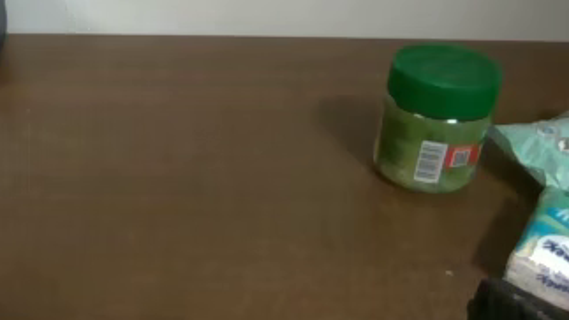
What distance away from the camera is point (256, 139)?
456 millimetres

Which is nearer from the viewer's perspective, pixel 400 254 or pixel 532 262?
pixel 532 262

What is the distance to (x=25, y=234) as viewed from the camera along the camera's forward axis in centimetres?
34.2

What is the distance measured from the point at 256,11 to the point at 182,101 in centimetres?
16.8

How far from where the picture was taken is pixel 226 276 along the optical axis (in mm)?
336

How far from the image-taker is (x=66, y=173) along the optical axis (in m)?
0.398

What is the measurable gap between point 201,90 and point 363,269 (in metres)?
0.236

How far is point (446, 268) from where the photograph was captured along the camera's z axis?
1.192 feet

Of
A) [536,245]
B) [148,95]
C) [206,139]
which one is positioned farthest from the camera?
[148,95]

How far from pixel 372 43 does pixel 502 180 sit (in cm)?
23.9

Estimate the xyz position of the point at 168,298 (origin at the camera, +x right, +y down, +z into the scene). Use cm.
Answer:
(-6.5, 7.6, 31.8)

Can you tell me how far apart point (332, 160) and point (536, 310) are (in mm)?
354

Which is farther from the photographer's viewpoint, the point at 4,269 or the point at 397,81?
the point at 397,81

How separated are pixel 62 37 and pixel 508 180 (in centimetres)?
44.7

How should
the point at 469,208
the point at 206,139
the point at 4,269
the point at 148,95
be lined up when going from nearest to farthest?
the point at 4,269 → the point at 469,208 → the point at 206,139 → the point at 148,95

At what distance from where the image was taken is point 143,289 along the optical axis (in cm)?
32.1

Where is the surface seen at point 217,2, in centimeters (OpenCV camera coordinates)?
(-7.2, -16.9, 60.0)

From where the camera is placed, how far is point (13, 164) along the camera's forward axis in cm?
39.9

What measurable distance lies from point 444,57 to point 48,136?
29.8 cm

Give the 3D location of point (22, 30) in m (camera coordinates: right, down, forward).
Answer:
(-0.292, -0.144, 0.590)

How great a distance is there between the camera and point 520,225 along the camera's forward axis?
1.316ft

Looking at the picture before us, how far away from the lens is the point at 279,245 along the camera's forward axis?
362 millimetres

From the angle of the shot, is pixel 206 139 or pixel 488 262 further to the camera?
pixel 206 139
